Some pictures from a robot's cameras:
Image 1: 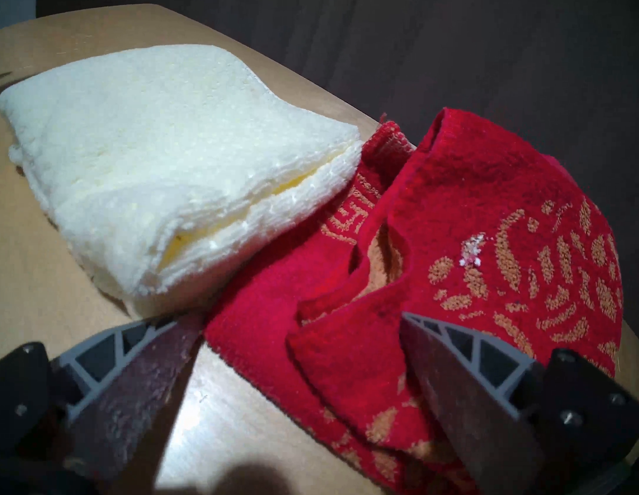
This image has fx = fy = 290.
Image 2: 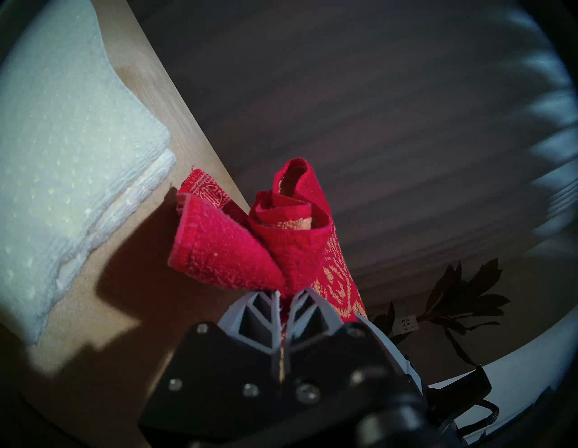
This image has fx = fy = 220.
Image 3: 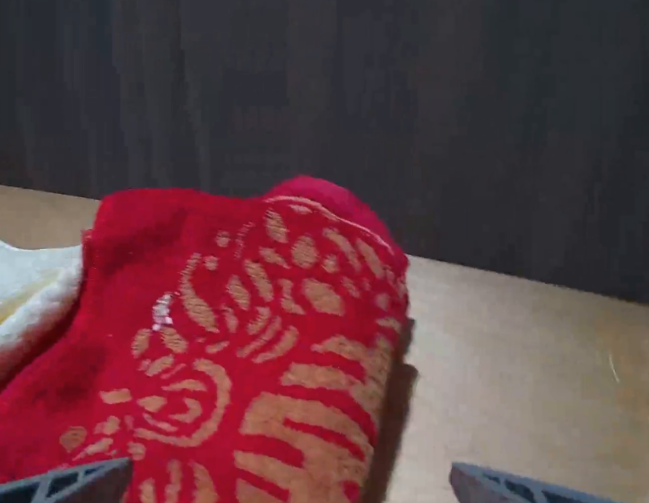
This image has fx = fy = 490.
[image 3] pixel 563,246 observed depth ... 86.8 centimeters
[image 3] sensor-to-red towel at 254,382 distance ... 17.8 centimeters
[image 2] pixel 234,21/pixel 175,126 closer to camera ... Pixel 175,126
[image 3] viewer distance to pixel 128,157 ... 112.9 centimeters
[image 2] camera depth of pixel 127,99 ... 13.2 centimeters
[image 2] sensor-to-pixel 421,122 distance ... 76.4 centimeters
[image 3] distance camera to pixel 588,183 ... 80.7 centimeters
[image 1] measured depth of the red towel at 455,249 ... 13.5 centimeters
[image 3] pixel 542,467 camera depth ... 20.5 centimeters
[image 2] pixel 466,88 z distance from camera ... 67.9 centimeters
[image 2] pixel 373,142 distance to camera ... 81.6 centimeters
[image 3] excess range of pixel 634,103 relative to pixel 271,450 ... 57.9 centimeters
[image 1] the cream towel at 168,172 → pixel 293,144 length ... 6.3 centimeters
